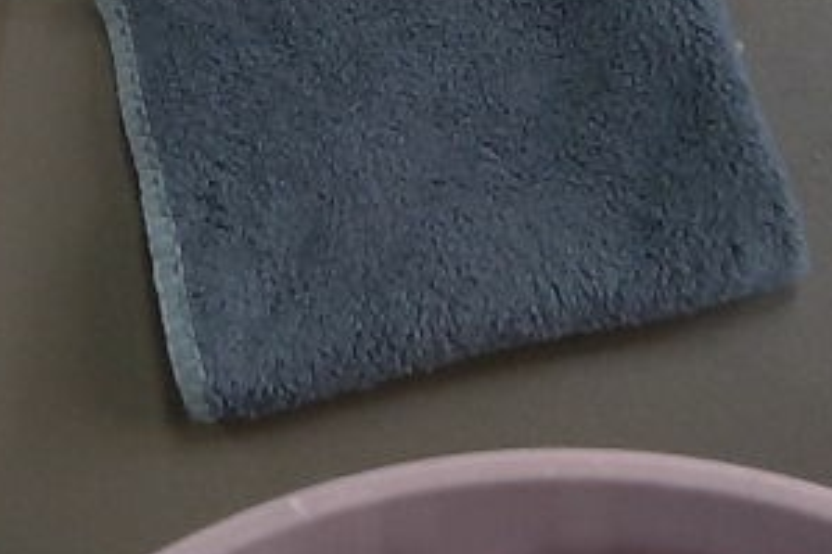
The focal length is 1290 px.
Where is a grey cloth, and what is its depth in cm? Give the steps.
Position in the image: (441, 118)
Edges: (139, 173), (726, 9)
Span in pixels = sqrt((726 - 139)**2 + (173 - 9)**2) = 609 px
Physical span ~ 12.3 cm
Distance from the camera = focal length * physical span / span in pixels = 1290 * 12.3 / 609 = 26.1 cm
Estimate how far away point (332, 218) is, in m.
0.253
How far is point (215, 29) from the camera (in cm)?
27.1
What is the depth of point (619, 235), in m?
0.244
